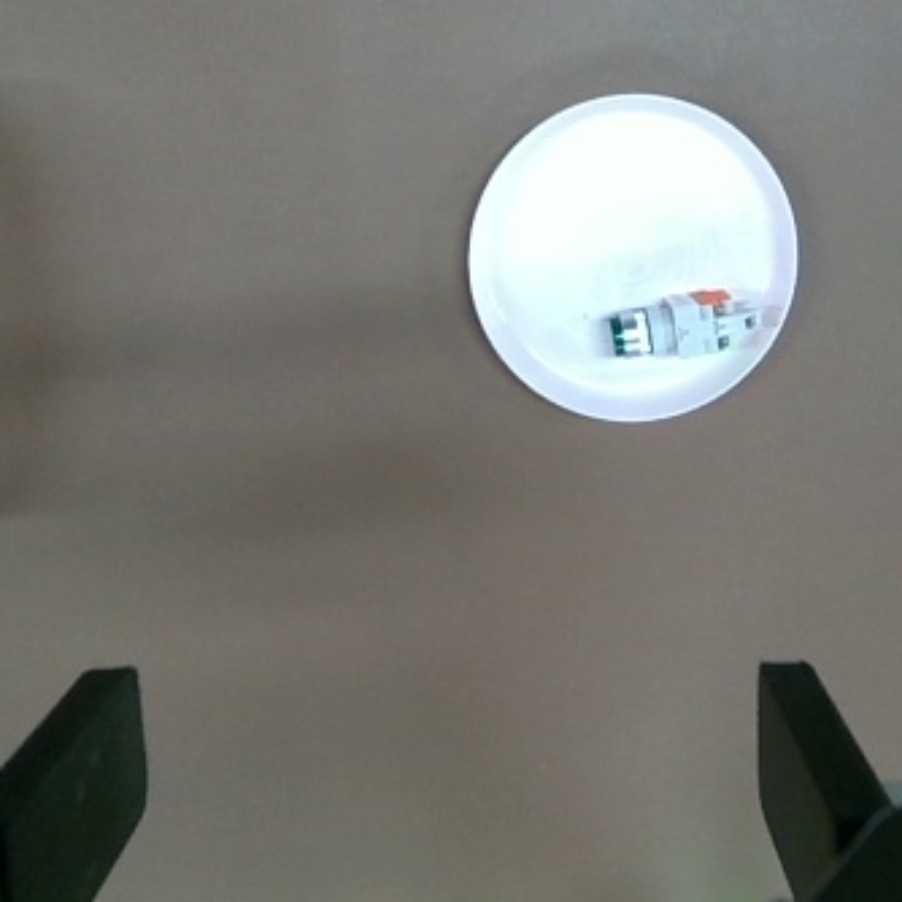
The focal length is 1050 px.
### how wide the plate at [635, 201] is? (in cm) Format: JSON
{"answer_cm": 18.7}

